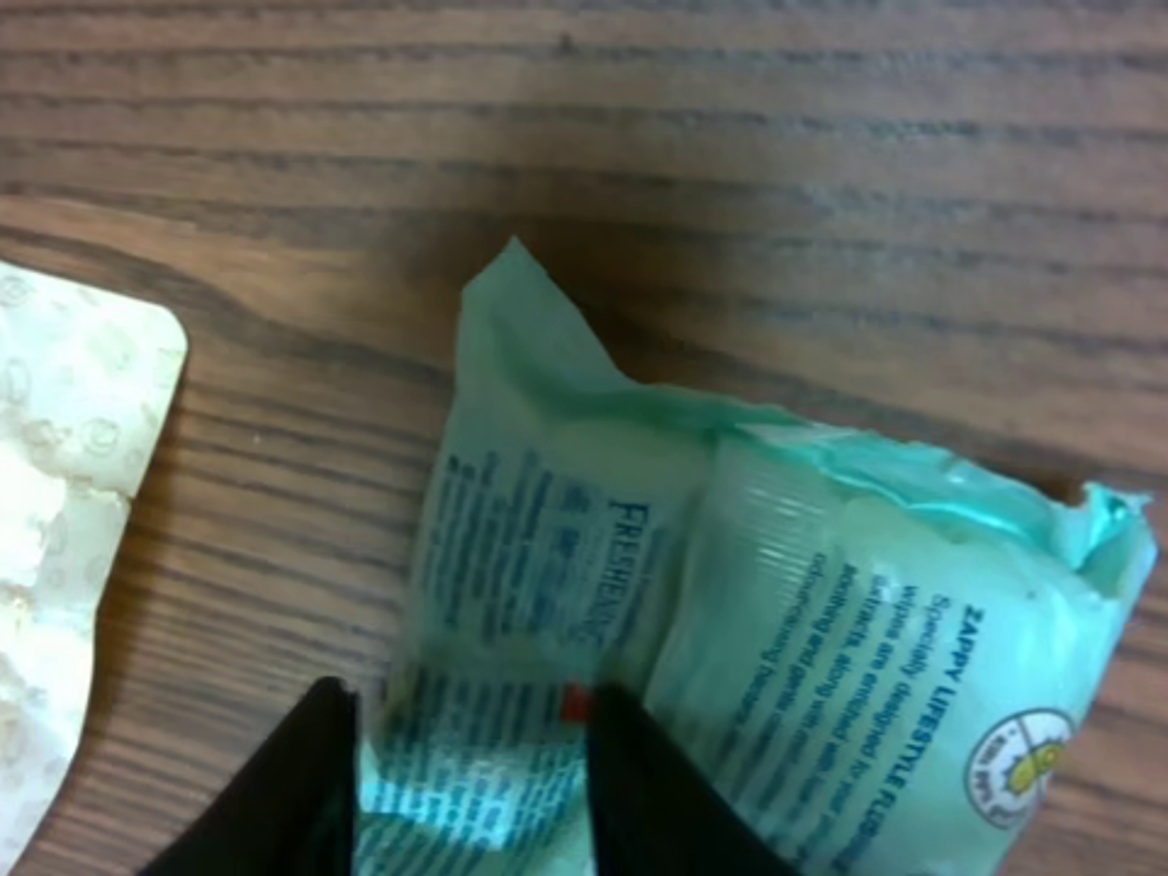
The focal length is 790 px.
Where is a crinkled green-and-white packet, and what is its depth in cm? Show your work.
Pixel: (850, 604)
Edges: (417, 553), (1089, 703)
Span in pixels = sqrt((1089 - 417)^2 + (703 - 553)^2) = 689 px
Real span: about 6.9 cm
Distance from the camera = focal length * real span / span in pixels = 790 * 6.9 / 689 = 7.9 cm
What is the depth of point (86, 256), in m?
0.117
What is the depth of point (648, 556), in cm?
8.0
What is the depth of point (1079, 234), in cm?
9.2
